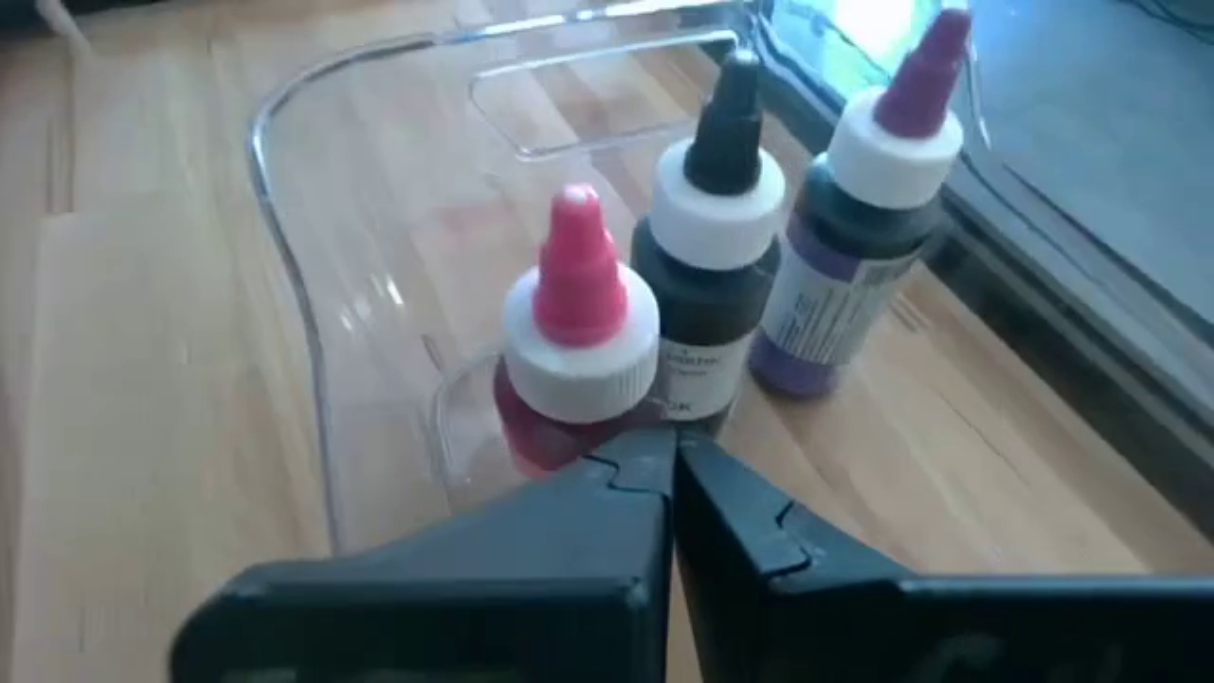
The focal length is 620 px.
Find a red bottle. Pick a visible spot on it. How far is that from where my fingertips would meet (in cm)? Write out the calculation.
Where the fingertips would meet: at (679, 448), depth ≈ 10.9 cm
Red bottle: at (575, 372), depth ≈ 10.1 cm
Ahead = object depth − fingertip depth = 10.1 − 10.9 = -0.8 cm
Right of the fingertips ≈ -1.8 cm
Down from the fingertips ≈ -1.4 cm
Straight-line distance = √(ahead² + right² + down²) = √((-0.8)² + (-1.8)² + (-1.4)²) = 2.4 cm
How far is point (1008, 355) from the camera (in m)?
0.222
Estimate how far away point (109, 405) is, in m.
0.200
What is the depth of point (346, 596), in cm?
3.5
